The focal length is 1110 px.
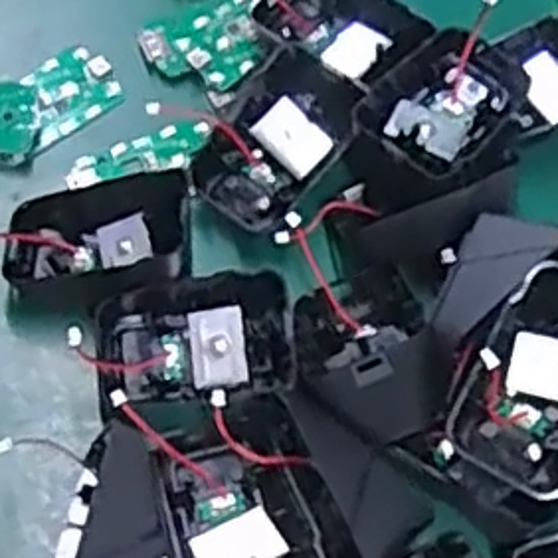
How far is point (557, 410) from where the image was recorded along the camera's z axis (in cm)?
38.0

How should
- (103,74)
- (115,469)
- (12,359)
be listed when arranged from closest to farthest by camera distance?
1. (115,469)
2. (12,359)
3. (103,74)

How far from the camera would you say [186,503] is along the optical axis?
0.38 meters

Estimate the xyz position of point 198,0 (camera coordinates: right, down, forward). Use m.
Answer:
(-0.034, -0.119, 0.478)

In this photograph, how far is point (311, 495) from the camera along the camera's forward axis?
38.6 cm

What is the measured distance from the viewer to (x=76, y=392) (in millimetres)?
401

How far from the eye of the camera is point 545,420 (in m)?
0.38

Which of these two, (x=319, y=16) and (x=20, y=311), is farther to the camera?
(x=319, y=16)

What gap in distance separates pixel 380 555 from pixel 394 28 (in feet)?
0.73

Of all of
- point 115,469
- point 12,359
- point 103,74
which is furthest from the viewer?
point 103,74

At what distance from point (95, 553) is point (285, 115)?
0.622 ft

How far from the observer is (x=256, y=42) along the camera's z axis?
18.52 inches

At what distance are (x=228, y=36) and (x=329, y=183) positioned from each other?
8.1 centimetres

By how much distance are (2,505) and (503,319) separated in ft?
0.59

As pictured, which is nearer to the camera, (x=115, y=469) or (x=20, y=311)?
(x=115, y=469)

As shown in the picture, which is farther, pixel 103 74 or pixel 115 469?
pixel 103 74

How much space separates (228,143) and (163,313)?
0.255ft

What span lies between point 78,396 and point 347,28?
0.622 ft

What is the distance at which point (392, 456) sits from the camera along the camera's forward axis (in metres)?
0.38

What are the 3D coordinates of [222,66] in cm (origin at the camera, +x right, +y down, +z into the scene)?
(-2.4, -8.9, 46.5)

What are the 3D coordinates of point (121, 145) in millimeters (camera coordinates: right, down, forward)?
(-63, -54, 446)

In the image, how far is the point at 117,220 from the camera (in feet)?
1.35

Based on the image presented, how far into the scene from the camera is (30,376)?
1.325ft
